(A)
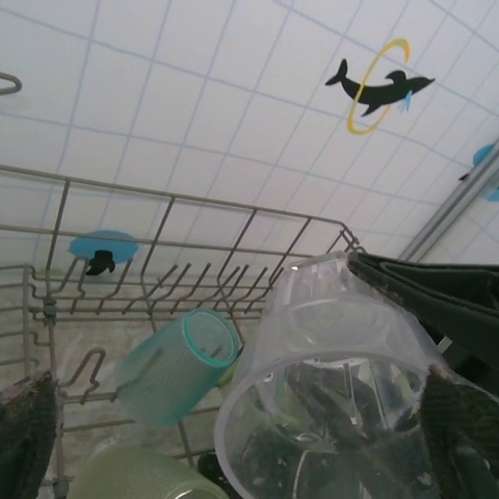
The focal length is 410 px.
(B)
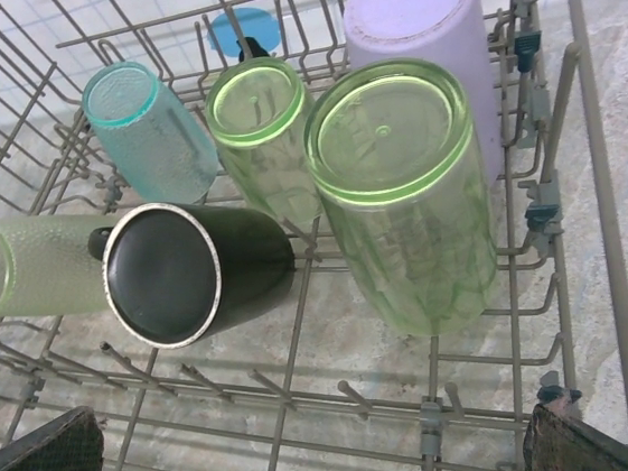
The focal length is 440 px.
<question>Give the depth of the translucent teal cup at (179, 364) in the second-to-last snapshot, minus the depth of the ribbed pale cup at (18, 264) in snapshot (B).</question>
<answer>5.9 centimetres</answer>
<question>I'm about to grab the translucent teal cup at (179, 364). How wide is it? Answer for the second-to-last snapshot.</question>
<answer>6.8 centimetres</answer>
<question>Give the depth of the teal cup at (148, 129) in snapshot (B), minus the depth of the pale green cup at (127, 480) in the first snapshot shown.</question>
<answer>4.9 centimetres</answer>
